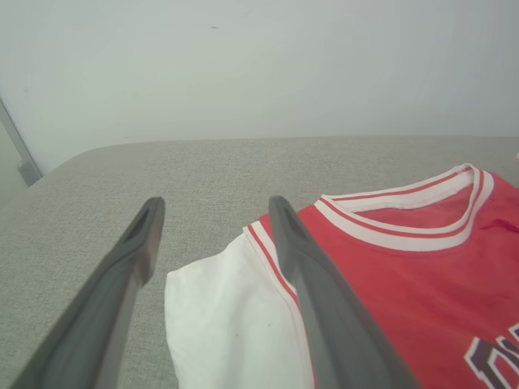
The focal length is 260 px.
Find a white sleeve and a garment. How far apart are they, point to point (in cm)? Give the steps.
White sleeve: pixel (233, 342), depth ~ 17.1 cm
Garment: pixel (447, 246), depth ~ 19.7 cm
Difference across the image ~ 17.5 cm
Depth difference = 19.7 - 17.1 = 2.6 cm
Total distance = sqrt(difference across the image**2 + depth difference**2) = sqrt(17.5**2 + 2.6**2) = 17.7 cm
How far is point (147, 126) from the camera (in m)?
0.684
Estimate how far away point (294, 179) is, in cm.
31.4
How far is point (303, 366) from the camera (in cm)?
15.8
